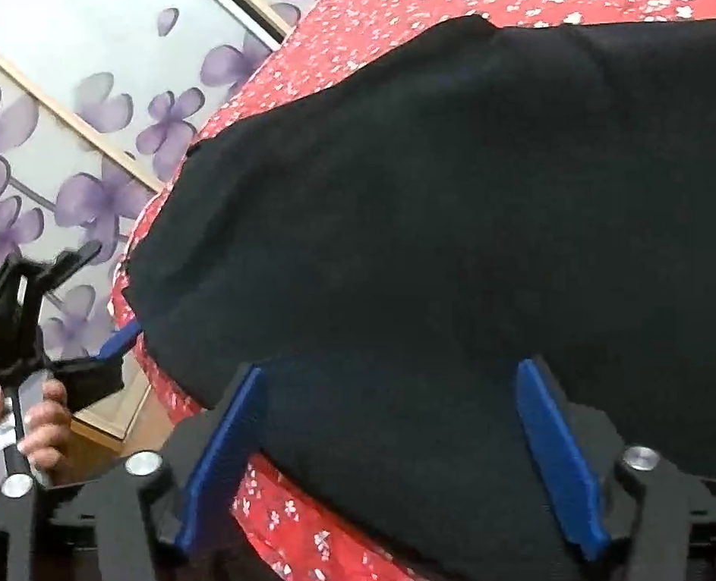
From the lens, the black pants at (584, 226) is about 14 cm away.
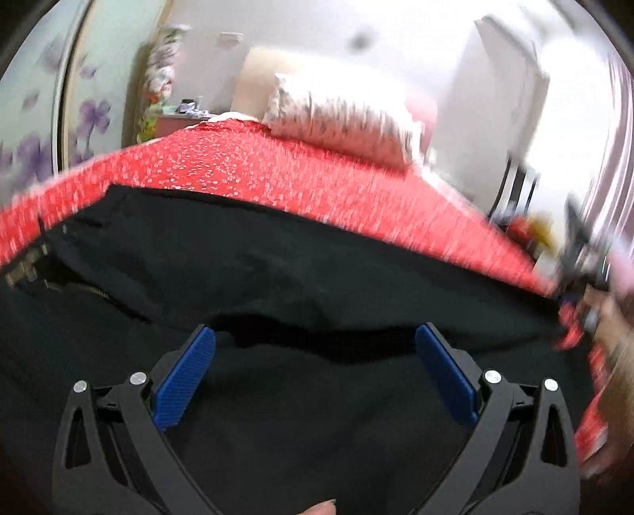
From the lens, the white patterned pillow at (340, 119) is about 100 cm away.
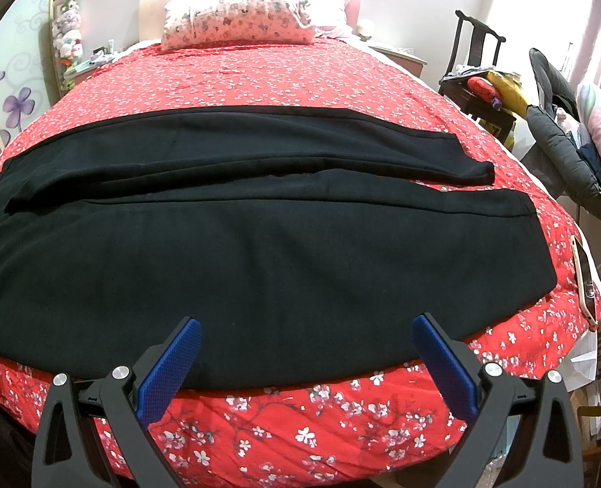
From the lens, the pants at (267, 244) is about 18 cm away.
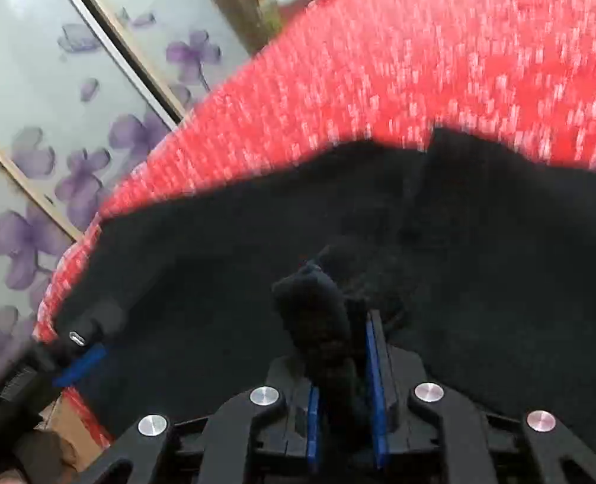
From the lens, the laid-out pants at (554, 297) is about 13 cm away.
